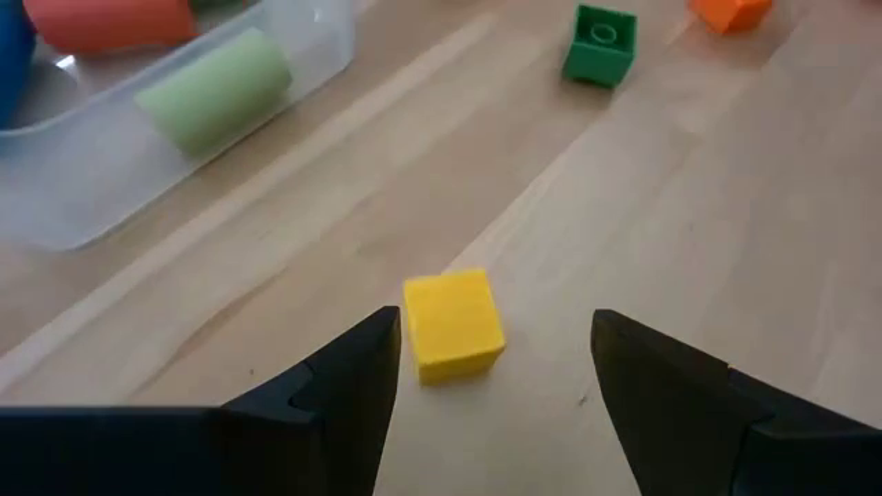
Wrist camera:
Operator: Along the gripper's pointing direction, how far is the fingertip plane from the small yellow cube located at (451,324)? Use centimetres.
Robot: Estimated 3.4 cm.
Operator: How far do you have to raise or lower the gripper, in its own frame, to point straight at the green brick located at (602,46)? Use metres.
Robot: The gripper should go 0.077 m up.
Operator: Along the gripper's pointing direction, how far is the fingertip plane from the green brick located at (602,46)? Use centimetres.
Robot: Estimated 15.1 cm.
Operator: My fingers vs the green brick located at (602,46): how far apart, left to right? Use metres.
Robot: From here, 0.070 m to the right.
